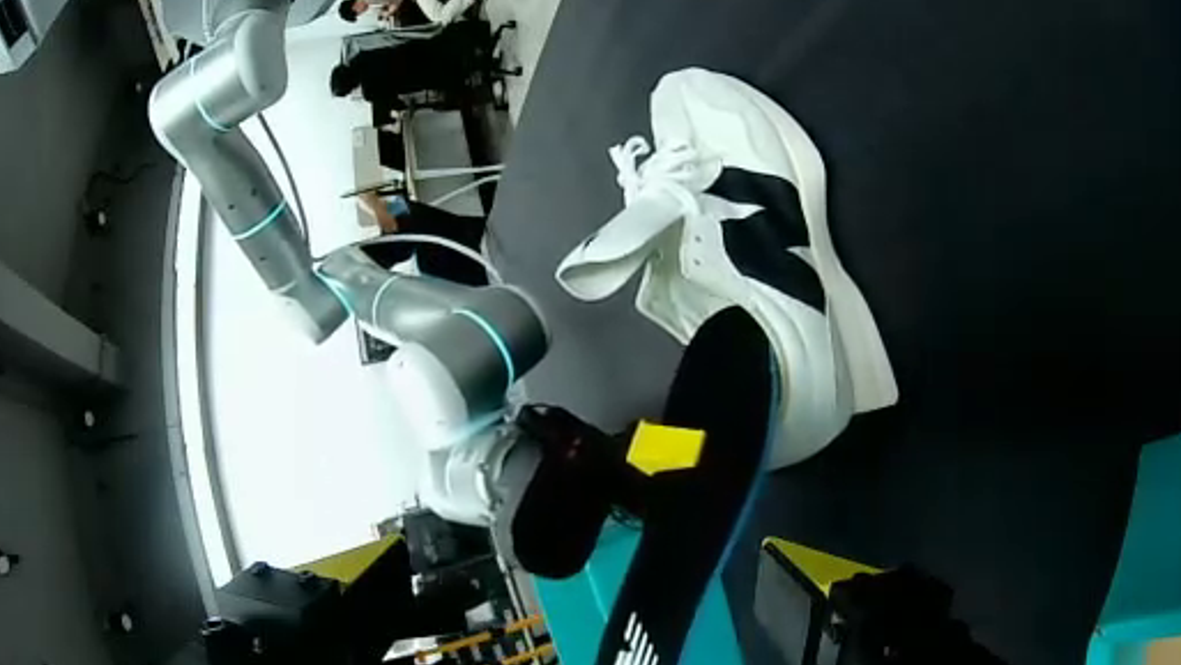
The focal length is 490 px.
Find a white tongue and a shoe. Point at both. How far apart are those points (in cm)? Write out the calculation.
White tongue: pixel (613, 254), depth ≈ 24.8 cm
Shoe: pixel (724, 219), depth ≈ 26.1 cm
Offset in the image plane ≈ 6.9 cm
Depth offset = 26.1 - 24.8 = 1.3 cm
Total distance = √(offset in the image plane² + depth offset²) = √(6.9² + 1.3²) = 7.0 cm
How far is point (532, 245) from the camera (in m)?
0.824
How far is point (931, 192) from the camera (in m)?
0.205
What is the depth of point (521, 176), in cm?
80.8
